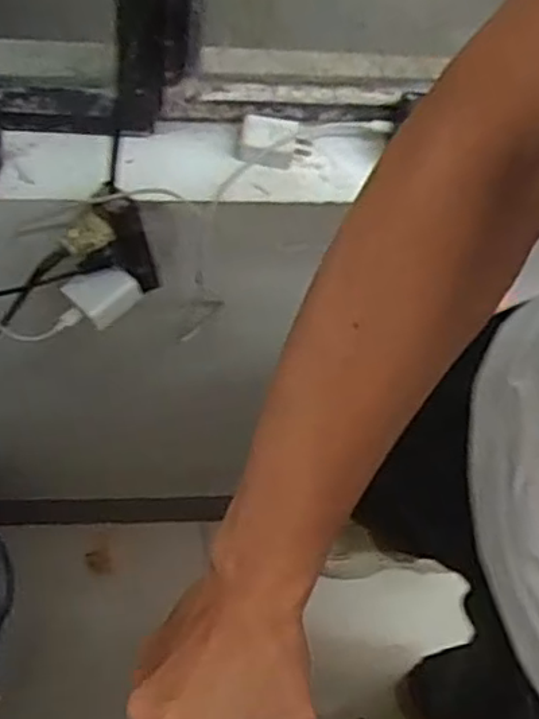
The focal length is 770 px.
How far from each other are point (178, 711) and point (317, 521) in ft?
0.373

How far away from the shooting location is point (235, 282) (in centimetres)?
73.4

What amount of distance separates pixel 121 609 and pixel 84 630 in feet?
0.231

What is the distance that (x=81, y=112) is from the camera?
2.217ft

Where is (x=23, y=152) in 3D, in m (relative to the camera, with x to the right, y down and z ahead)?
(-0.222, -0.186, 0.683)

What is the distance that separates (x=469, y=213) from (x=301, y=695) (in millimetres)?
246

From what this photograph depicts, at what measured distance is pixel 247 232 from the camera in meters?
0.691

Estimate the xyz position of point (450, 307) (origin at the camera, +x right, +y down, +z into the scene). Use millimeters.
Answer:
(75, -21, 328)

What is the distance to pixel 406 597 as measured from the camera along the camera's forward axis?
1380 mm

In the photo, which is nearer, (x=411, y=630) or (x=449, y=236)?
(x=449, y=236)

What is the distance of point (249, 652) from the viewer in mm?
380

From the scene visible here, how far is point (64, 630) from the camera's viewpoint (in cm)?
124.2

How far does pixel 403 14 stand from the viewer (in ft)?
2.962

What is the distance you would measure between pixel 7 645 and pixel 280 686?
986mm

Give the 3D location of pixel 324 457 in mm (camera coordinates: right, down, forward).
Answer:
(24, 45, 351)

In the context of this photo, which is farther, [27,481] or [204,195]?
[27,481]

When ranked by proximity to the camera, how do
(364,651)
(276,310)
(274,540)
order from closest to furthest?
1. (274,540)
2. (276,310)
3. (364,651)

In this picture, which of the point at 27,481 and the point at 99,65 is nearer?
the point at 99,65

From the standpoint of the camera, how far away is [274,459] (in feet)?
1.174

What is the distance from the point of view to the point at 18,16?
0.902m

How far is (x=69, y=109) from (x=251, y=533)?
1.525 feet

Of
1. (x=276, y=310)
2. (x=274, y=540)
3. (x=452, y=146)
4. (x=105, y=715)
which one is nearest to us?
(x=452, y=146)
